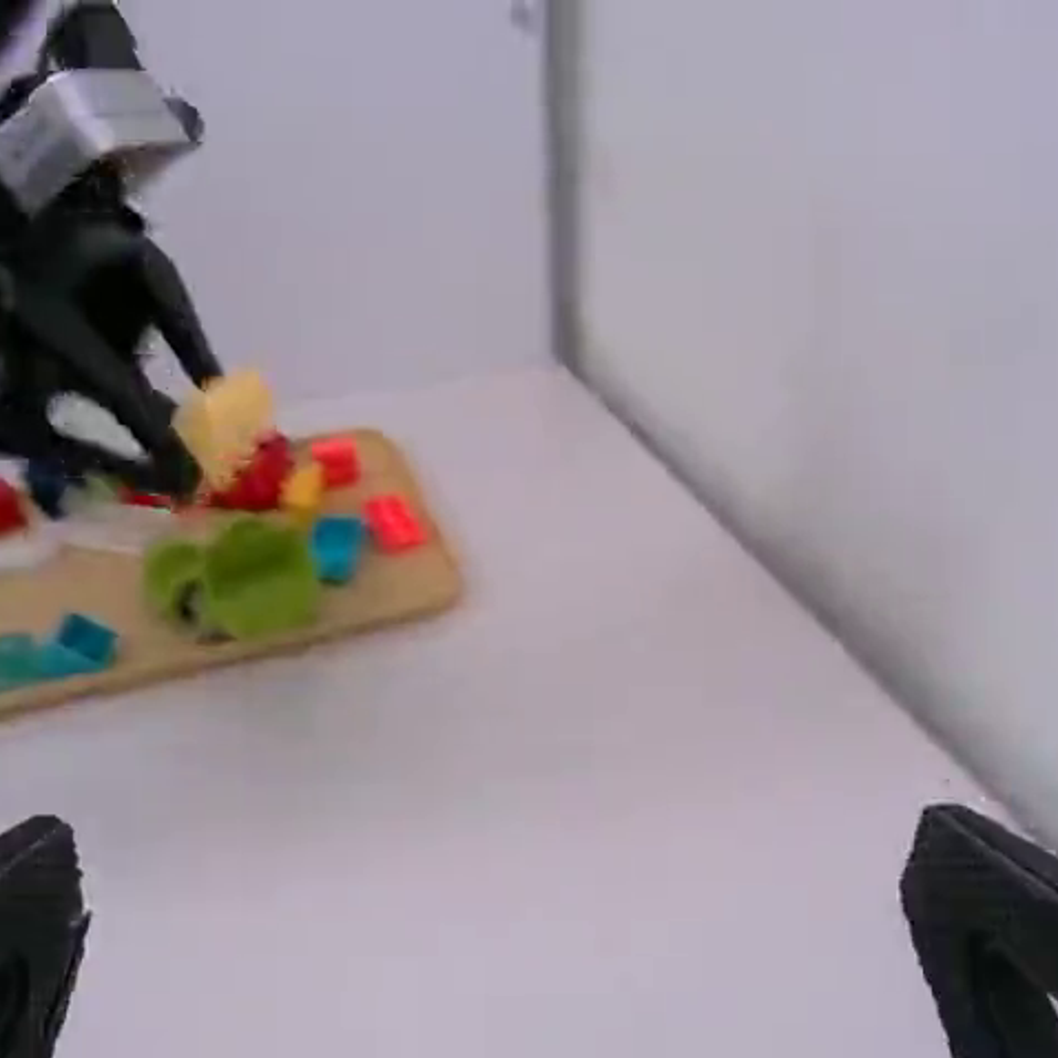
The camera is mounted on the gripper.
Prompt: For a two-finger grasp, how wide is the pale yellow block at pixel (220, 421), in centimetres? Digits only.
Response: 3.5

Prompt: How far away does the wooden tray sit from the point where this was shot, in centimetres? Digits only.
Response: 55.9

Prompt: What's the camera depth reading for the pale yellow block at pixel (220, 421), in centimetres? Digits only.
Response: 29.0

